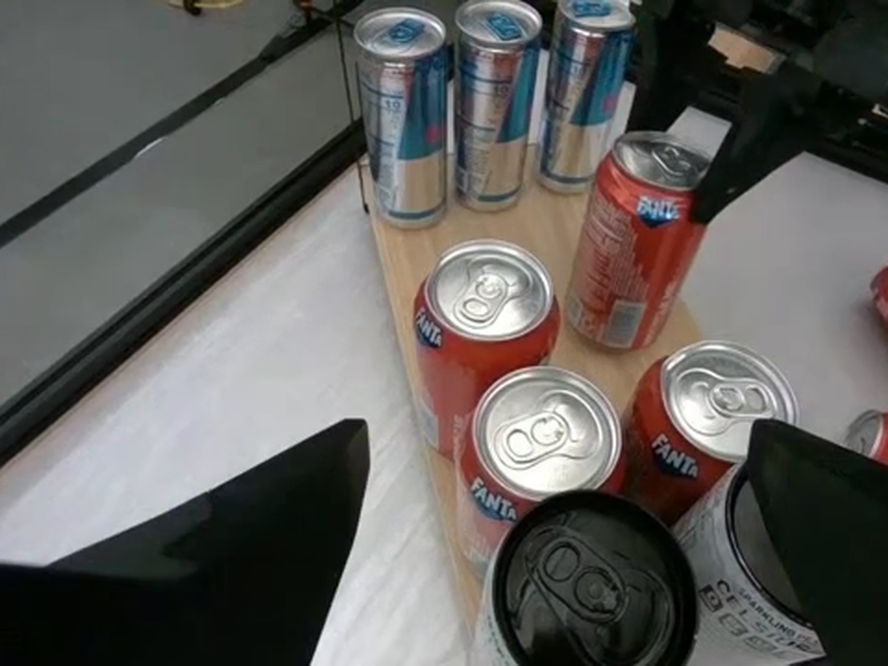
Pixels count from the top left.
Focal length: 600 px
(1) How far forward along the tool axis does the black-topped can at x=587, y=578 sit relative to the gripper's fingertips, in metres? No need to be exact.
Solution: around 0.03 metres
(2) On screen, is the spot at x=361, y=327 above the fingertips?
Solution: yes
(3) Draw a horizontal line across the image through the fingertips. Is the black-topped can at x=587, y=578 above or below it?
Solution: below
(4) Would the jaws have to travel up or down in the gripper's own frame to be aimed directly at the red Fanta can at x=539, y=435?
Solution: down
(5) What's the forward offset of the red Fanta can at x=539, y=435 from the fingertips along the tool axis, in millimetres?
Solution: around 95 millimetres
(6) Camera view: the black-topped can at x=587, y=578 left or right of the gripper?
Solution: right
